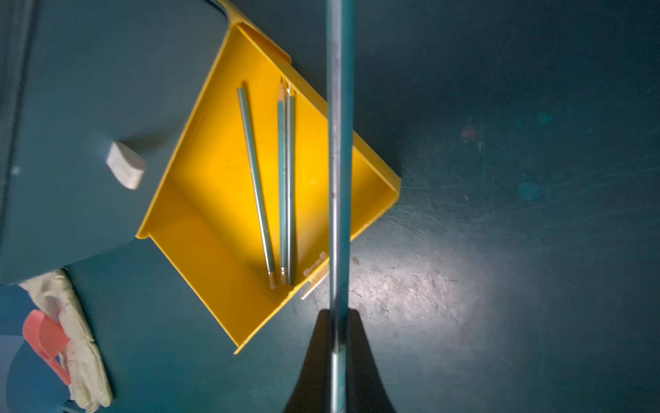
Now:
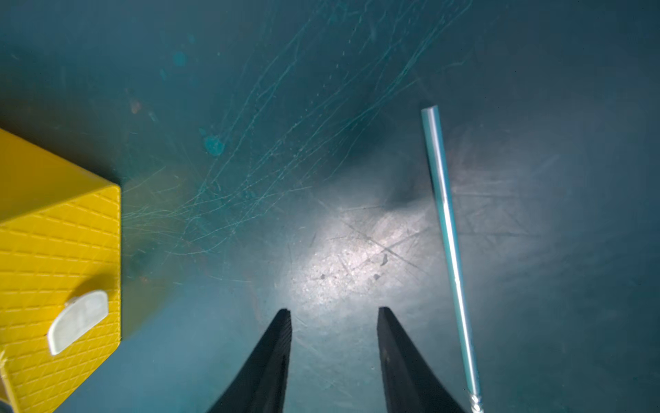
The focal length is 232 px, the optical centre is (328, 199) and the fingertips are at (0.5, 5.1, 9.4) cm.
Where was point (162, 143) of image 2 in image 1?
[473, 167]
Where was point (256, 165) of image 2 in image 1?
[561, 222]
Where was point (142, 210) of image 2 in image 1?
[404, 208]
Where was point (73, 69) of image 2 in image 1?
[426, 83]
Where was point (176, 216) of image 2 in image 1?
[438, 226]
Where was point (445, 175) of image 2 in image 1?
out of view
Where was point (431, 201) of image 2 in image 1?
out of view
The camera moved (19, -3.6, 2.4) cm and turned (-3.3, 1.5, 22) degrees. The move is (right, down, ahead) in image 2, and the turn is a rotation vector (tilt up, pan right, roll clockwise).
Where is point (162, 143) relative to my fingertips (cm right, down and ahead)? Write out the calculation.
Same point in image 1: (473, 167)
Lens distortion: small
Corrected for the turn = (473, 167) rotated by (3.3, -1.5, -22) degrees = (442, 103)
Shift in x = 442 - 162 = 280 px
Pixels from centre = 442 - 328 = 114 px
Depth = (focal length × move right - pixels from centre × move ahead) / shift = (232 × 19 - 114 × 2.4) / 280 = (4408 - 273.6) / 280 = 4134.4 / 280 = 14.8 cm
Right of the camera ≈ -10.7 cm
Down from the camera ≈ -3.4 cm
Offset = (right, down, depth) - fingertips = (-10.7, -3.4, 14.8) - (0.5, 5.1, 9.4) = (-11.2, -8.5, 5.4) cm
Between the fingers? no
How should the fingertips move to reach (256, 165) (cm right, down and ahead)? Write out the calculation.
Same point in image 1: (561, 222)
Lens distortion: small
Corrected for the turn = (561, 222) rotated by (3.3, -1.5, -22) degrees = (540, 122)
Shift in x = 540 - 256 = 284 px
Pixels from centre = 540 - 328 = 212 px
Depth = (focal length × move right - pixels from centre × move ahead) / shift = (232 × 19 - 212 × 2.4) / 284 = (4408 - 508.8) / 284 = 3899.2 / 284 = 13.7 cm
Right of the camera = (x - centre x) × depth / focal length = (256 - 328) × 13.7 / 232 = -4.3 cm
Down from the camera = (y - centre y) × depth / focal length = (165 - 199) × 13.7 / 232 = -2.0 cm
Offset = (right, down, depth) - fingertips = (-4.3, -2.0, 13.7) - (0.5, 5.1, 9.4) = (-4.8, -7.1, 4.3) cm
Between the fingers? no
